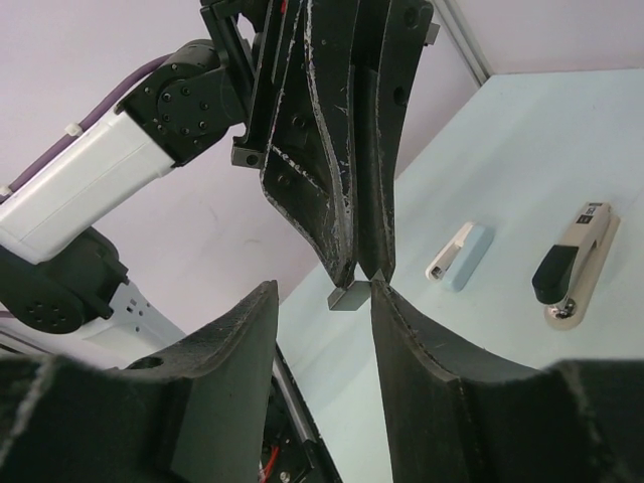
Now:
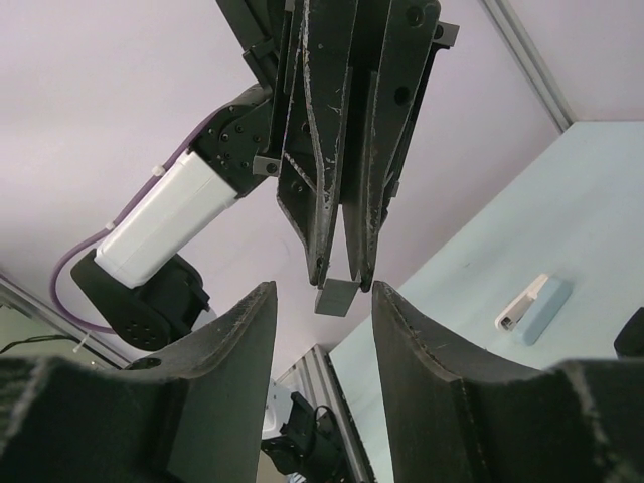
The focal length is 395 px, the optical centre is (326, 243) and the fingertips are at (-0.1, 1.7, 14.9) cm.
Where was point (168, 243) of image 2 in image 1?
[84, 213]
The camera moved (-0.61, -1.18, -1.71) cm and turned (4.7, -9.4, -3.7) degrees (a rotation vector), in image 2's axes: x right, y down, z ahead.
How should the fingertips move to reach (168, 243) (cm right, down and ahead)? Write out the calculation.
In image 1: (84, 213)
Lens distortion: too large to triangulate
Depth by eye ≈ 36.4 cm
Right of the camera ≈ -14.7 cm
Down from the camera ≈ -0.1 cm
From the fingertips = (right, down, depth) − fingertips = (-14.7, -0.1, 36.4) − (-0.1, 1.7, 14.9) = (-14.6, -1.8, 21.5) cm
If I closed now, would that point be between the fingertips? no
